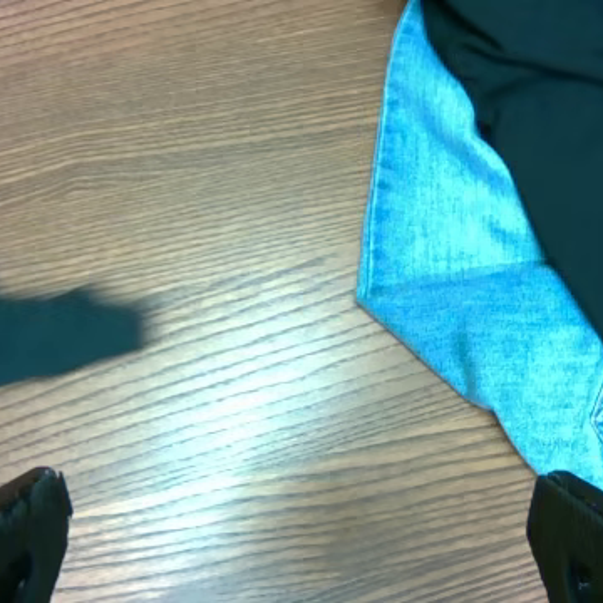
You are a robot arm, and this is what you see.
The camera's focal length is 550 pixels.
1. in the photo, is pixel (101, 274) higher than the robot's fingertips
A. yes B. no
A. yes
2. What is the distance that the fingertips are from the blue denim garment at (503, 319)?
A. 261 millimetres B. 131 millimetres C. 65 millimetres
A. 261 millimetres
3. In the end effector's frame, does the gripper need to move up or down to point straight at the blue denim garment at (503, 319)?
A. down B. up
A. down
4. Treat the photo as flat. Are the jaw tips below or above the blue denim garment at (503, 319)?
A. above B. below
B. below
